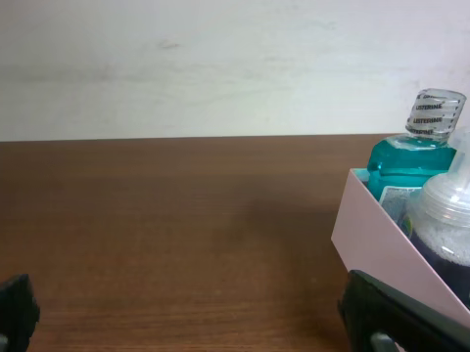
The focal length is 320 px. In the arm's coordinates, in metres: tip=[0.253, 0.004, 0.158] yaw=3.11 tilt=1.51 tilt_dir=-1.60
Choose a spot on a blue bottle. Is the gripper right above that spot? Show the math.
Blue bottle: pixel (411, 155)
Spot straight below the gripper: below the picture
Offset right in the picture ~ 0.187 m
Offset up in the picture ~ 0.176 m
Picture right, in the arm's axes = (cos(yaw), sin(yaw)) = (cos(3.11), sin(3.11)) = (-1.000, 0.032)
Picture up, in the arm's axes = (-sin(yaw), cos(yaw)) = (-0.032, -1.000)
Move = offset right * picture right + offset up * picture up = 0.187 * (-1.000, 0.032) + 0.176 * (-0.032, -1.000) = (-0.193, -0.170) m
Target = tip + move = (0.253, 0.004) + (-0.193, -0.170) = (0.060, -0.166) m
Length of the move = sqrt((-0.193)**2 + (-0.170)**2) = 0.257 m
Lined up (within 0.02 m)? 0.257 >= 0.02, so no
